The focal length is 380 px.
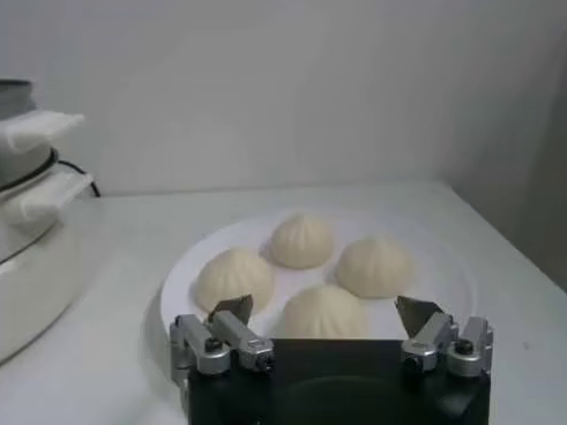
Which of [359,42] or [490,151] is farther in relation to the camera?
[490,151]

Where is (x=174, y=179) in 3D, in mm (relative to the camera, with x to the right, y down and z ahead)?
(-189, -58, 675)

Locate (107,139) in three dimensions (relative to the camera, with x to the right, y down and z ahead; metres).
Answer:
(-0.291, -0.122, 0.646)

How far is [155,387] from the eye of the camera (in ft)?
1.042

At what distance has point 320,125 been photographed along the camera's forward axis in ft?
2.057

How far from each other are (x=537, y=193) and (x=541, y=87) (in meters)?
0.197

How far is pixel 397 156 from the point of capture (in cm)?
64.9

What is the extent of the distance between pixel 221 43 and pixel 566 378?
0.586 m

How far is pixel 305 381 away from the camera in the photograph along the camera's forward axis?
0.138m

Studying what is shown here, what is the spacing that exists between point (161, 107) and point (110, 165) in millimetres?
140

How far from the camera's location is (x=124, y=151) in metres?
0.655

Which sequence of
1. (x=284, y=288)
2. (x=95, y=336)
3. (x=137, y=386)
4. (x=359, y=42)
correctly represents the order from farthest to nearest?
(x=359, y=42), (x=284, y=288), (x=95, y=336), (x=137, y=386)

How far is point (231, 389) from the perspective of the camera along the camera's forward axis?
13.5 cm

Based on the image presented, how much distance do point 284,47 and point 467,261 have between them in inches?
15.94

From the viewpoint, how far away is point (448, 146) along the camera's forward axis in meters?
0.640

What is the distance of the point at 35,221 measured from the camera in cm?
32.8

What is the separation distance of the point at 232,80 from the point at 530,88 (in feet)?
1.598

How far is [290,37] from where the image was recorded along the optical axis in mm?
571

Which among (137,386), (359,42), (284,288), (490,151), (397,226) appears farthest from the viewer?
(490,151)

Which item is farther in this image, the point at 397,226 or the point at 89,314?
the point at 397,226

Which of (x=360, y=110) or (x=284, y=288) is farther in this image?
(x=360, y=110)

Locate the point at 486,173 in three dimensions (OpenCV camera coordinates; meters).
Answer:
(0.369, -0.070, 0.661)

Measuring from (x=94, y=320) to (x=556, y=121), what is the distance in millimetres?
747
